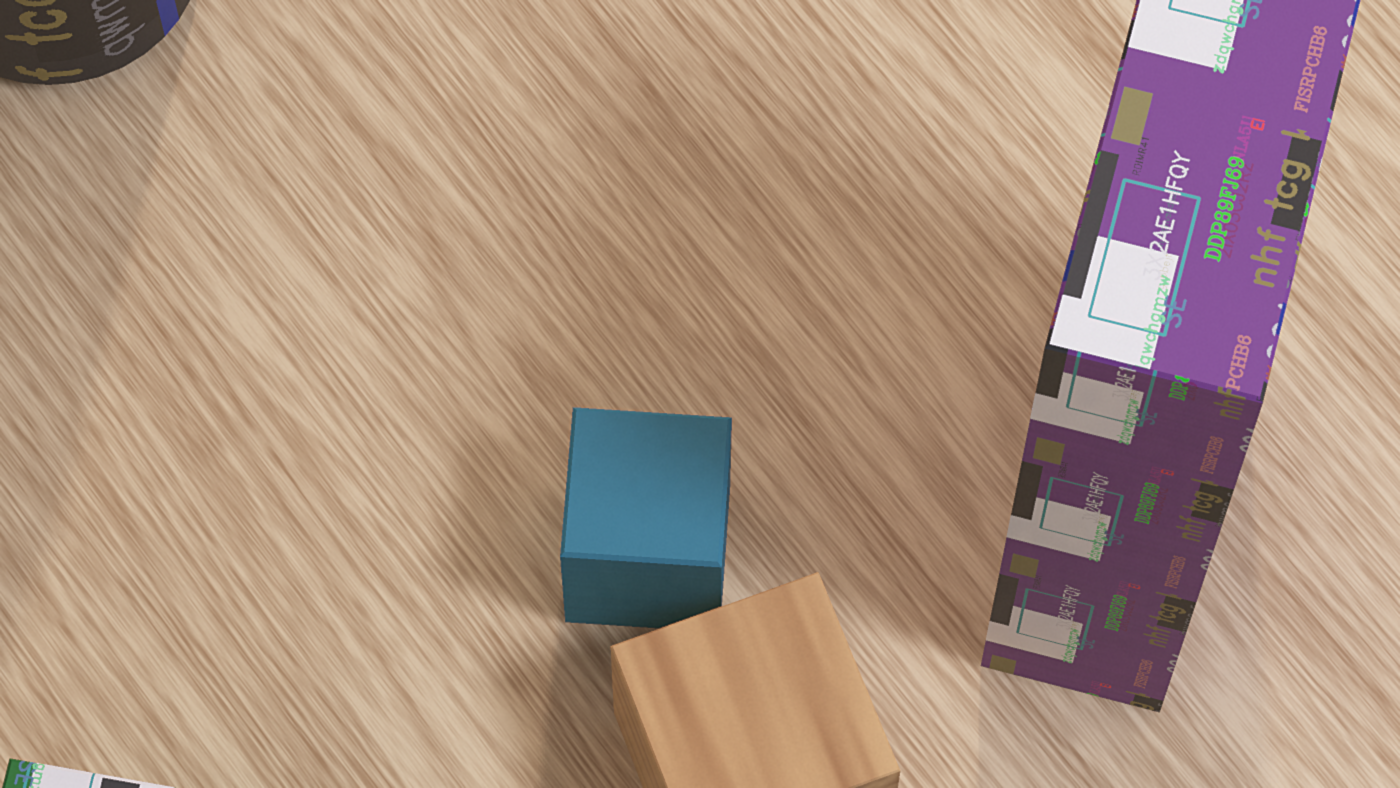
distance from camera to point (x=940, y=263)? Tell me briefly. About 96.8cm.
Tell me which of the box at (x=1164, y=337) and the block at (x=644, y=517) is more distant from the lens. Answer in a sentence. The block is further.
Give me the range from the camera to point (x=710, y=595). Answer in a sentence. I'd estimate 91.2cm.
Distance of point (x=787, y=746) from the lens? Answer in a sentence. Its depth is about 87.7cm.
From the box at (x=1164, y=337), how far is point (x=940, y=263)? Answer in a sentence. It's about 20.6cm.
Point (x=1398, y=162) — depth? Answer in a sentence. Its depth is about 97.8cm.
Depth-wise, point (x=598, y=67) or point (x=1263, y=0): which comes first? Answer in a sentence. Point (x=1263, y=0) is nearer.
